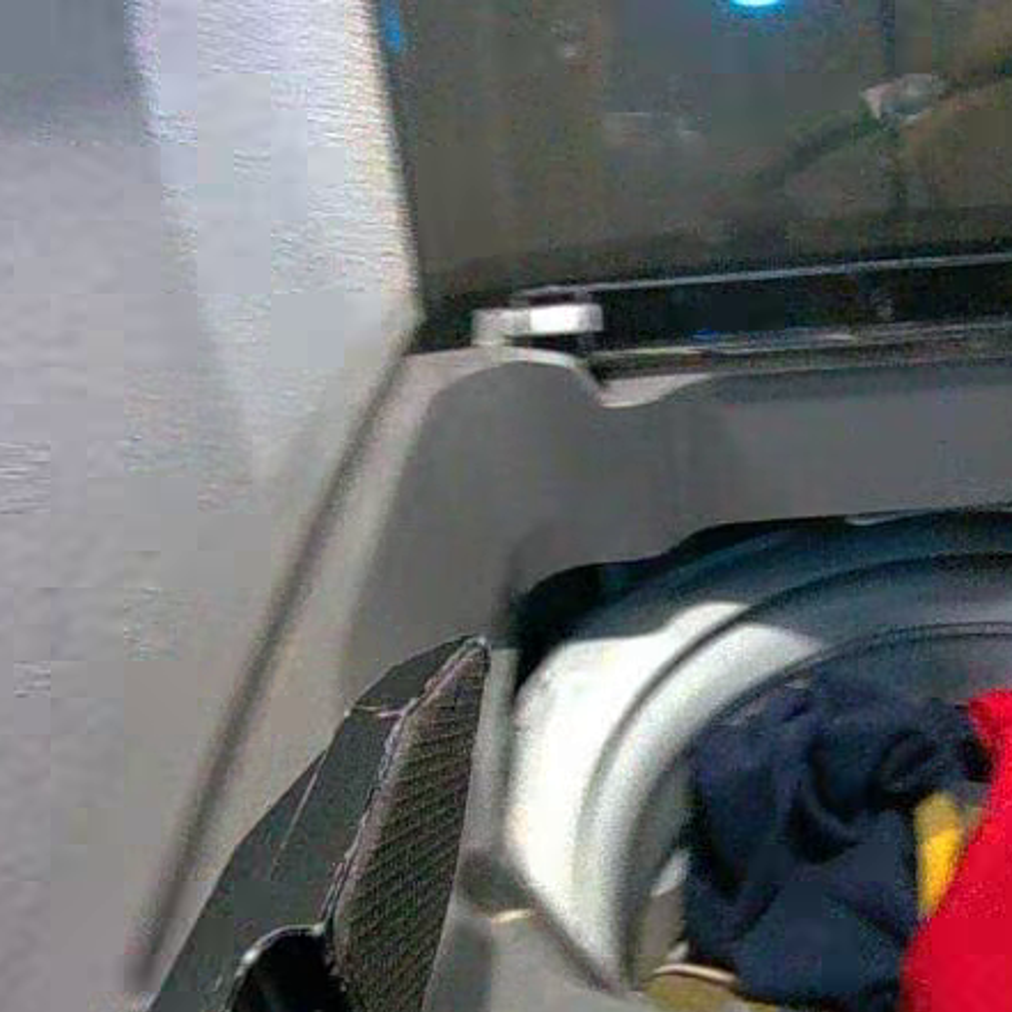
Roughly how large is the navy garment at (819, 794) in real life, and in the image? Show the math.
Physical size ≈ 14.0 cm
Opposite edges: (761, 1000), (853, 677)
Apparent size = √((853 − 761)² + (1000 − 677)²) = 336 px
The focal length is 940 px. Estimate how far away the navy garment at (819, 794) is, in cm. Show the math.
Distance from the camera = focal length × physical size ÷ apparent size = 940 × 14.0 ÷ 336 = 39.2 cm
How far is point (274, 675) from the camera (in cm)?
17.6
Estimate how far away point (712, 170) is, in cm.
34.7
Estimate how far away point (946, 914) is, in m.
0.307
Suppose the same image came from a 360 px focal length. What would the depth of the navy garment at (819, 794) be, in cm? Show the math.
Distance from the camera = focal length × physical size ÷ apparent size = 360 × 14.0 ÷ 336 = 15.0 cm
